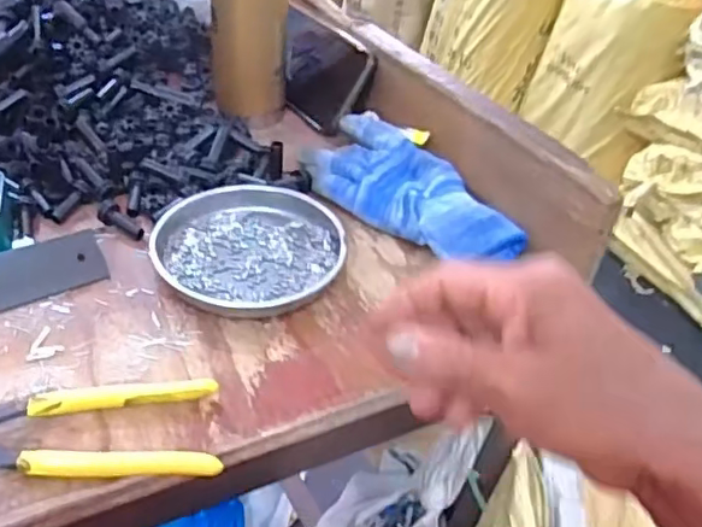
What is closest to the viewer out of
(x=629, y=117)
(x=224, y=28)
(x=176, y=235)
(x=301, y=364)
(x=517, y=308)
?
(x=517, y=308)

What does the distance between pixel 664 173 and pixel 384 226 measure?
1328mm

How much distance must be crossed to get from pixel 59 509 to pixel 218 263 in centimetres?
20.7

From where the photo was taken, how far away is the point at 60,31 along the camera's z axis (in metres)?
0.61

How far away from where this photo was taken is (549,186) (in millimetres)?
473

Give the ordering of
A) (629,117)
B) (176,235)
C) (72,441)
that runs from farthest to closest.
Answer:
(629,117) > (176,235) > (72,441)

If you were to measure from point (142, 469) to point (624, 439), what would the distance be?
0.733ft

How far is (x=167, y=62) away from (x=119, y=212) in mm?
240

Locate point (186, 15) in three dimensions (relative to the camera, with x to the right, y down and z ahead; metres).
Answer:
(-0.173, -0.250, 0.700)

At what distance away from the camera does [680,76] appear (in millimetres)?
1617

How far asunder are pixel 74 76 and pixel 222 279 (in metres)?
0.28

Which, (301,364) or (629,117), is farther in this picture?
(629,117)

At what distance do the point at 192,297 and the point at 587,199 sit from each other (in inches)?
9.84

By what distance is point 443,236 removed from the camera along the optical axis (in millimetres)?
474

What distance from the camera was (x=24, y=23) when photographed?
0.60 m

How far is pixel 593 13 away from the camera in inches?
69.57

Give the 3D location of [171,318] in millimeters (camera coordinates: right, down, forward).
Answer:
(-118, 36, 426)

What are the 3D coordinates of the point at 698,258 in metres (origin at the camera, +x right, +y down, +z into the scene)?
(0.717, 0.002, 1.640)

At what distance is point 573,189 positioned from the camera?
45.8 centimetres

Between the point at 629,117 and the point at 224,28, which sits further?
the point at 629,117

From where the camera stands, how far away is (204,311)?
43.4 cm

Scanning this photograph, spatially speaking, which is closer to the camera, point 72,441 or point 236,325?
point 72,441

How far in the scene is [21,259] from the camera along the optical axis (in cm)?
42.8
